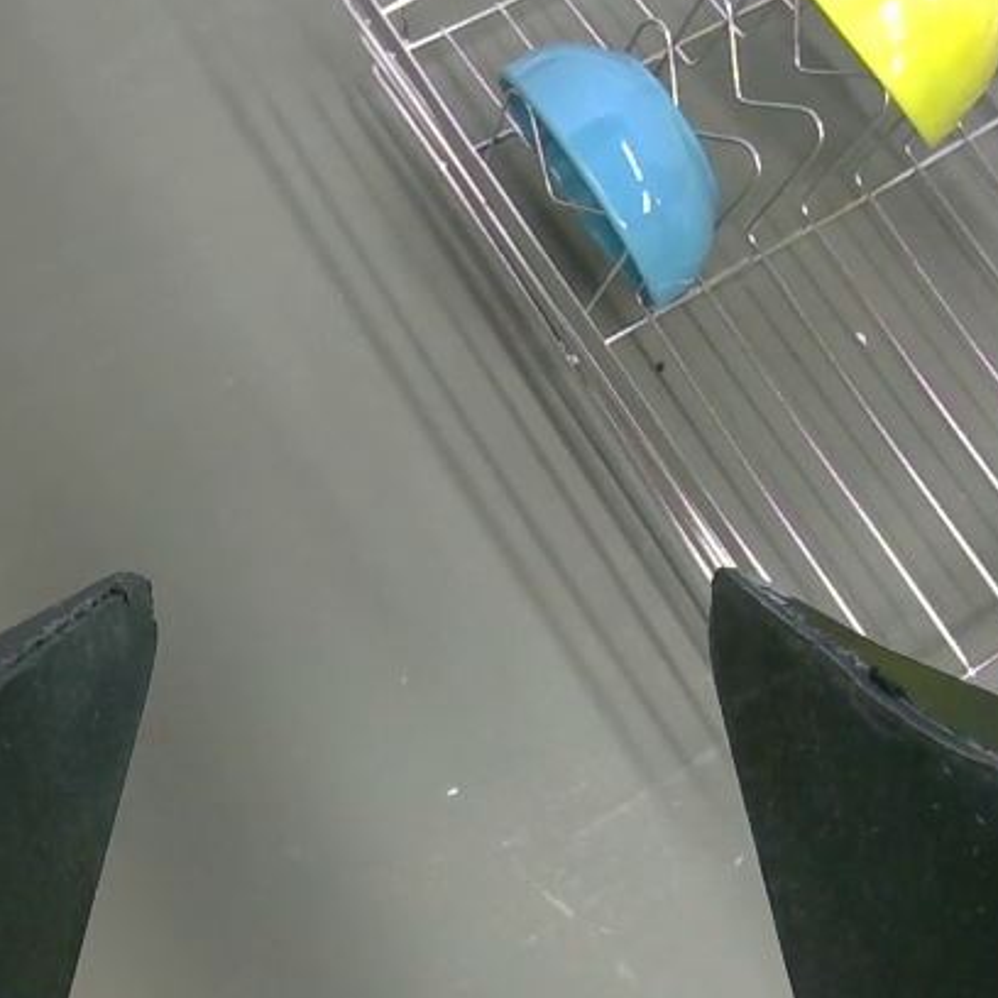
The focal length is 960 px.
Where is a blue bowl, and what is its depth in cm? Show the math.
Location: (622, 152)
Edge pixels: (548, 47), (699, 273)
Span in pixels = sqrt((699 - 548)^2 + (273 - 47)^2) = 272 px
Physical span ≈ 10.4 cm
Depth = focal length * physical span / span in pixels = 960 * 10.4 / 272 = 36.7 cm
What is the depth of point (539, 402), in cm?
43.1
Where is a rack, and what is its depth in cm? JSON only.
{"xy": [906, 409], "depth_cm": 43.3}
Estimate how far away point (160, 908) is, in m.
0.380
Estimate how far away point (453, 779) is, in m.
0.393
